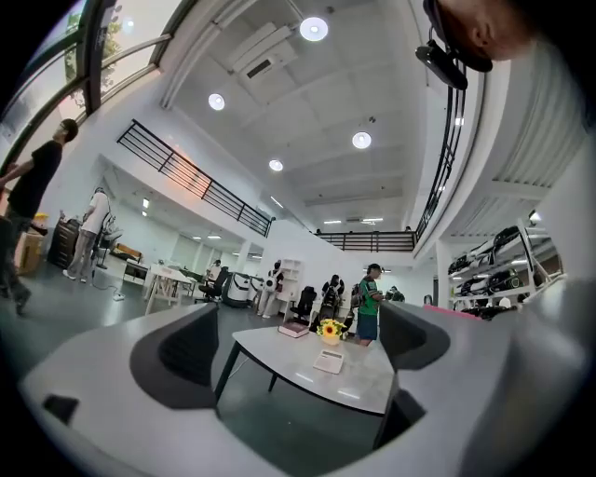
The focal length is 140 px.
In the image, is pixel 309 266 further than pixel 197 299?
Yes

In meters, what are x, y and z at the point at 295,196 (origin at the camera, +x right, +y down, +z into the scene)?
(-0.339, -2.149, 7.197)

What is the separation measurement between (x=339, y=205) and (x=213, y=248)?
6657 mm

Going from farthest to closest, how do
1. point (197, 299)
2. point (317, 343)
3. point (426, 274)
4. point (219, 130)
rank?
point (426, 274) > point (219, 130) > point (197, 299) > point (317, 343)

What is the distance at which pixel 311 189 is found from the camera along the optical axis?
655.5cm

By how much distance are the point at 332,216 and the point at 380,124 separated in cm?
513.3

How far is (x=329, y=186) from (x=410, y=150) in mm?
3575

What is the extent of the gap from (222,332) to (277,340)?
7.305 feet

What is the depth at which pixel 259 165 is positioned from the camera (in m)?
5.303

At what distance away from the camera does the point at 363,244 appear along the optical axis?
18.125 feet

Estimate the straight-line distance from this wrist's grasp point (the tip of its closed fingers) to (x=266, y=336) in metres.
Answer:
0.909

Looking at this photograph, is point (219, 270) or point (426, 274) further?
point (426, 274)

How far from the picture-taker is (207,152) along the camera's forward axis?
3784mm

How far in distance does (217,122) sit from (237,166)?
1.779m

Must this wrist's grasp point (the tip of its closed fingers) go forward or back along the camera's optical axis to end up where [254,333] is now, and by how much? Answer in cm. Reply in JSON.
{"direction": "forward", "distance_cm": 65.3}

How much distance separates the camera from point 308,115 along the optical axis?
144.36 inches

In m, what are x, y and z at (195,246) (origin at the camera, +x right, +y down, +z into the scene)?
(-5.242, 0.458, 5.932)

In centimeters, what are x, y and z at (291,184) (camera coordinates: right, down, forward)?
(-48.8, -249.8, 649.0)

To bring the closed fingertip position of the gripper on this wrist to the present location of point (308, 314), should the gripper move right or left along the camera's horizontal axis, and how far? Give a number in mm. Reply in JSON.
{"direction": "right", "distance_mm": 178}

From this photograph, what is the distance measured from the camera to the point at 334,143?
14.422 ft

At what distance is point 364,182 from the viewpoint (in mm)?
5507

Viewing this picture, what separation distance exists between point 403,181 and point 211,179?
23.835 feet

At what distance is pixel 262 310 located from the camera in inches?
154.57

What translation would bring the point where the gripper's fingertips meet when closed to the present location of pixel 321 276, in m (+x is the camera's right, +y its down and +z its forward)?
(0.598, 1.161, 4.140)

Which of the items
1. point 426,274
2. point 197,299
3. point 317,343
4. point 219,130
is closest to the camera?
point 317,343

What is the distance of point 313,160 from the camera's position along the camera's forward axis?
16.999 ft

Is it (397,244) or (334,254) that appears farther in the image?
(397,244)
